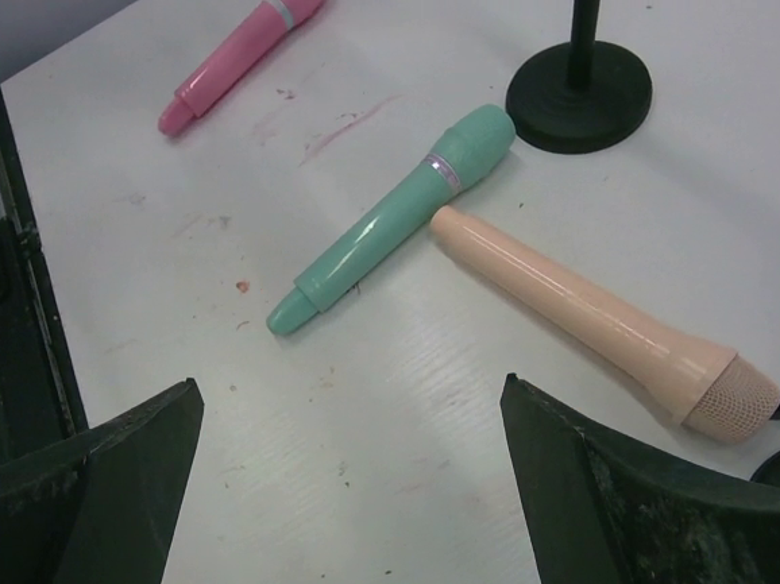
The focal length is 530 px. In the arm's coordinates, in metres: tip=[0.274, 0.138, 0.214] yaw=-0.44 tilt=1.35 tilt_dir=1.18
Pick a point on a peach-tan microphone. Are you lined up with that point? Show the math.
Peach-tan microphone: at (714, 394)
Spot straight below the gripper: (437, 500)
Gap right in the image ≈ 0.151 m
Gap up in the image ≈ 0.038 m
Image right, in the arm's axes = (cos(yaw), sin(yaw)) = (cos(-0.44), sin(-0.44)) = (0.905, -0.426)
Image up, in the arm's axes = (-sin(yaw), cos(yaw)) = (0.426, 0.905)
Move = gap right × image right + gap up × image up = 0.151 × (0.905, -0.426) + 0.038 × (0.426, 0.905) = (0.153, -0.030) m
Target = tip + move = (0.274, 0.138) + (0.153, -0.030) = (0.427, 0.108) m
Distance to move = √(0.153² + (-0.030)²) = 0.156 m
Lined up (within 0.02 m)? 0.156 ≥ 0.02, so no
